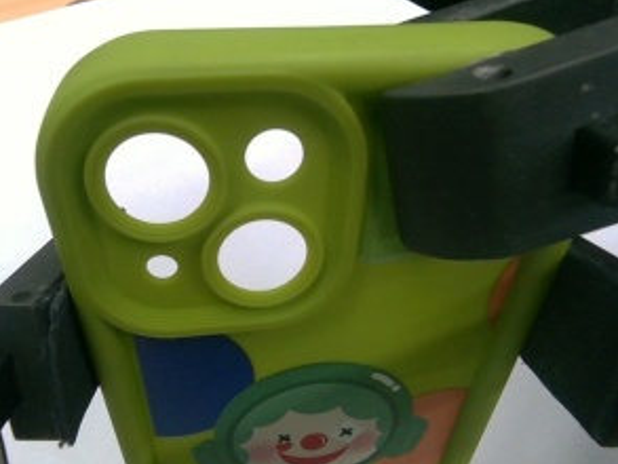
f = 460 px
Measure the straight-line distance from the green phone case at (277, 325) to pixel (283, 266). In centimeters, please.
16.5 centimeters
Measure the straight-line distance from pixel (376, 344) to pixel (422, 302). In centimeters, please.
1.1 centimeters
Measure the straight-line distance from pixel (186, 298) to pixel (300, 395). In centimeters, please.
2.9 centimeters
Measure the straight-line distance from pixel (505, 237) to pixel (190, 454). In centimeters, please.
7.3 centimeters
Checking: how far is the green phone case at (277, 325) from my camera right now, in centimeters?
7.0 centimeters
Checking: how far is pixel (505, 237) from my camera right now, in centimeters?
4.9 centimeters
